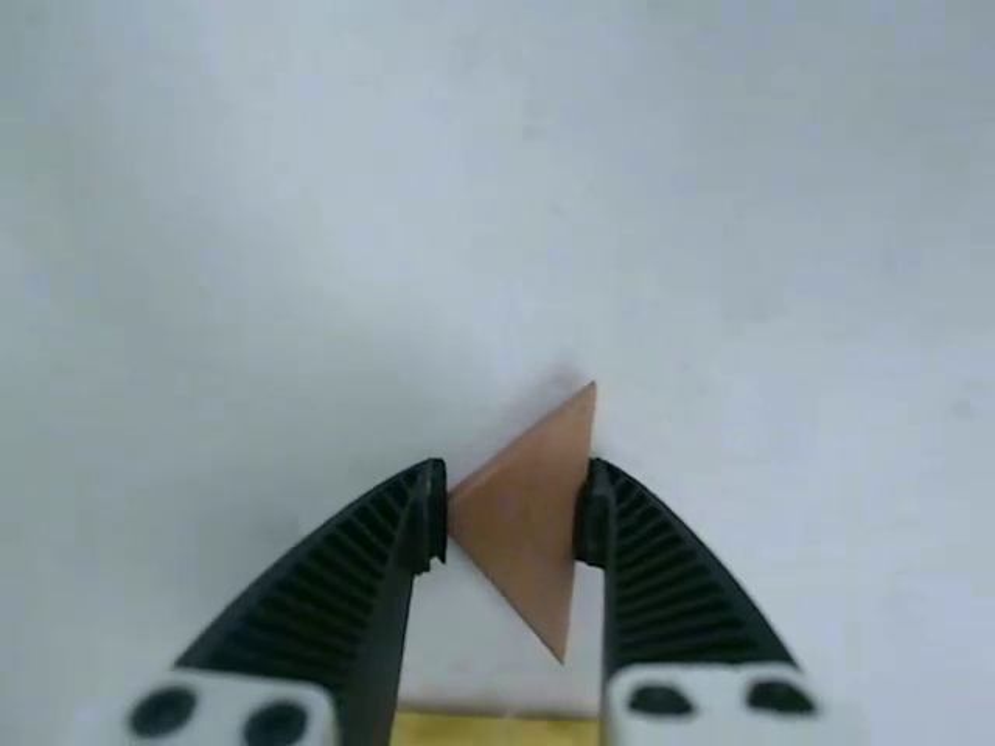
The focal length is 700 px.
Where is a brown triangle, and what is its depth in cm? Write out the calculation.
Pixel: (513, 505)
Edges: (450, 507), (572, 521)
Apparent span = sqrt((572 - 450)^2 + (521 - 507)^2) = 123 px
Real span ≈ 2.1 cm
Depth = focal length * real span / apparent span = 700 * 2.1 / 123 = 12.0 cm
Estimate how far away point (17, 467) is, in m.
0.121
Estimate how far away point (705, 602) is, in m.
0.089
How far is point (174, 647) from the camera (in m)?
0.131
